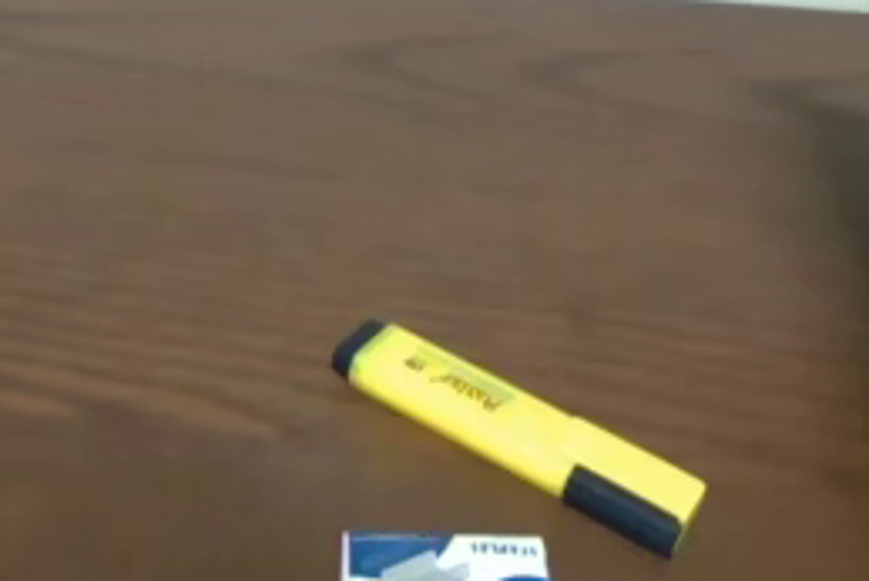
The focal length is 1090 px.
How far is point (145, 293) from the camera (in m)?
0.383
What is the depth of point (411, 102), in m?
0.497
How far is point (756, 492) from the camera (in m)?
0.319
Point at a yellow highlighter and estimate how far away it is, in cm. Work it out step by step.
Pixel: (578, 465)
Edge pixels: (351, 336), (689, 522)
Span in the image = sqrt((689 - 351)^2 + (522 - 336)^2) = 386 px
Real span ≈ 11.4 cm
Depth = focal length * real span / span in the image = 1090 * 11.4 / 386 = 32.2 cm
